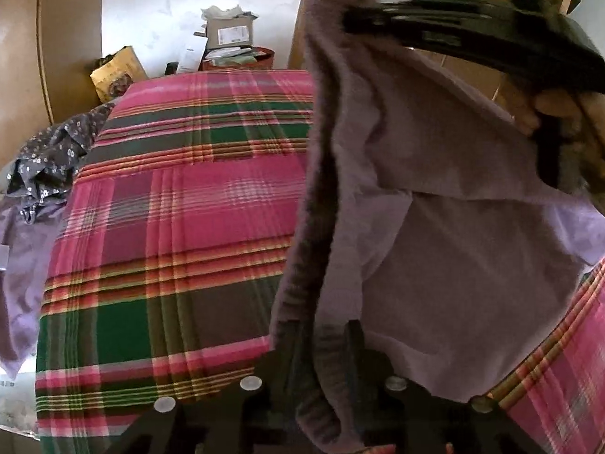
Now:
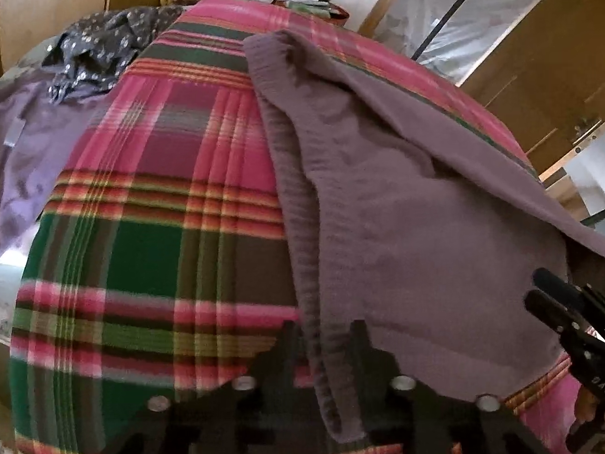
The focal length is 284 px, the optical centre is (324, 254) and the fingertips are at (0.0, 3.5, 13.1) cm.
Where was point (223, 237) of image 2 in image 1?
[180, 297]
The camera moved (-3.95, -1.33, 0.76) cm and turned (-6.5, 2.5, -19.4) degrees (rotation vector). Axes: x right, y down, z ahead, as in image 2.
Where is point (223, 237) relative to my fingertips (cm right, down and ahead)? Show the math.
Match in image 1: (180, 297)
Lens distortion: too large to triangulate
Depth ≈ 13.7 cm
Right of the camera ≈ -5.1 cm
Down from the camera ≈ -0.9 cm
From the fingertips = (right, down, depth) - fingertips = (-5.1, -0.9, 13.7) - (0.0, 3.5, 13.1) = (-5.1, -4.4, 0.6) cm
Is that point where the fingertips would close? no
